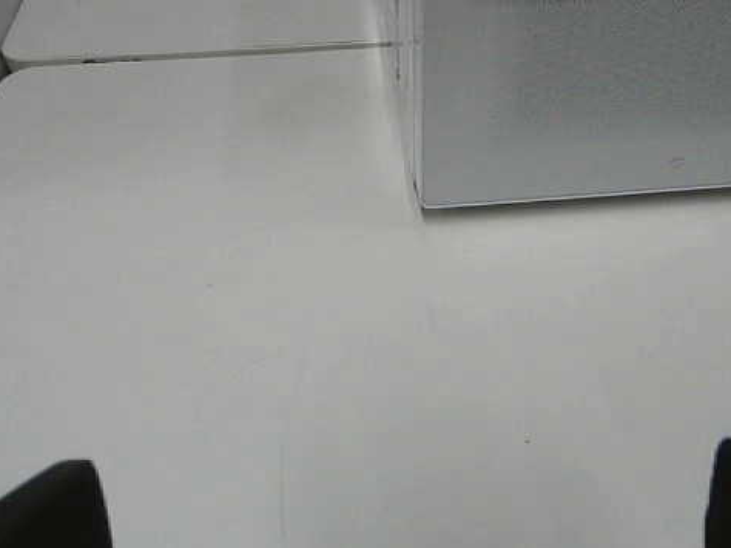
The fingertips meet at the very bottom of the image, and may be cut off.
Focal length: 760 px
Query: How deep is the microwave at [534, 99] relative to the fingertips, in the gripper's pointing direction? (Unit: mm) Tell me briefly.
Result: About 385 mm.
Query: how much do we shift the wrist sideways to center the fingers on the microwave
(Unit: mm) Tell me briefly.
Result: For the microwave: 81 mm to the right.
